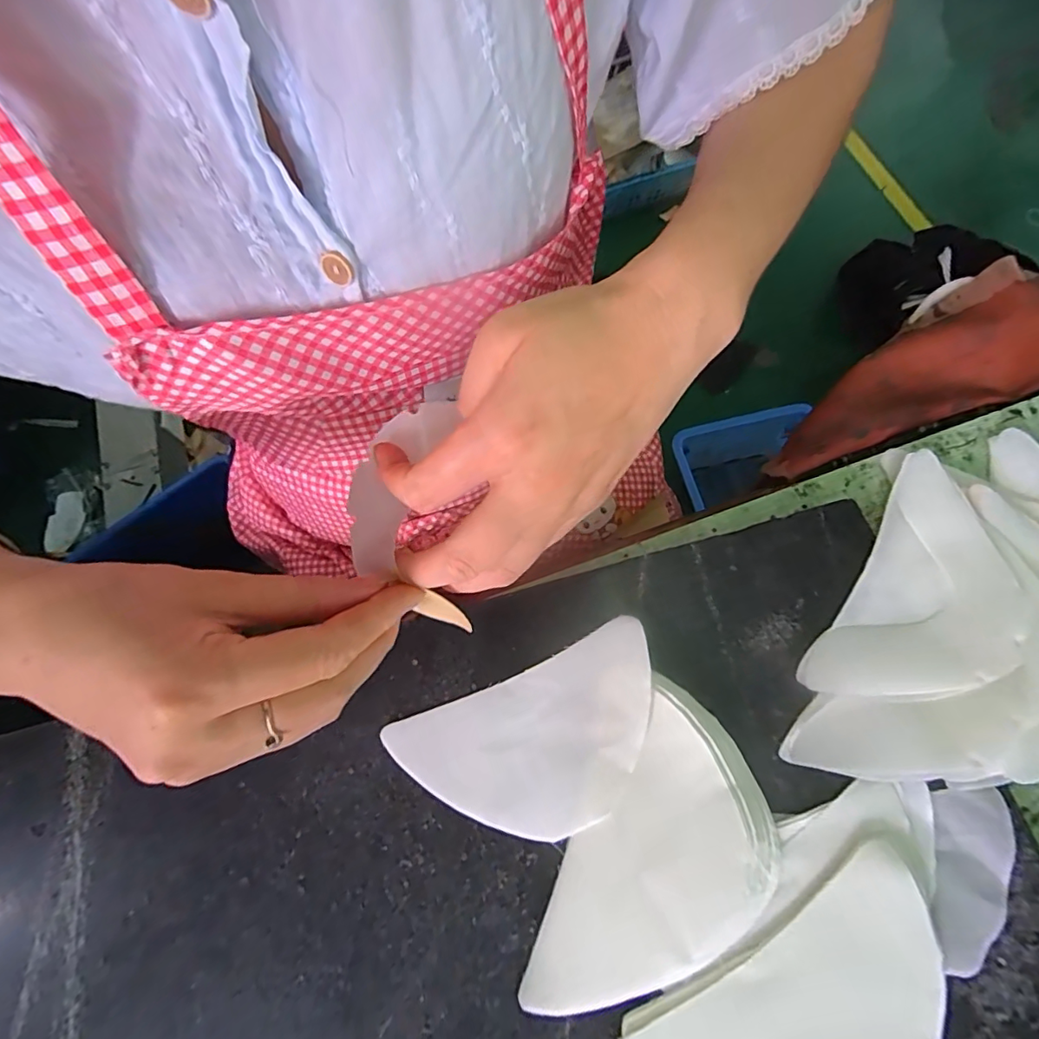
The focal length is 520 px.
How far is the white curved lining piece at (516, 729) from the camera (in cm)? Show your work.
Opposite edges: (388, 753), (645, 633)
Real size: about 14.8 cm
Size in pixels = sqrt((645 - 388)^2 + (753 - 633)^2) = 284 px
Distance = focal length * real size / size in pixels = 520 * 14.8 / 284 = 27.1 cm
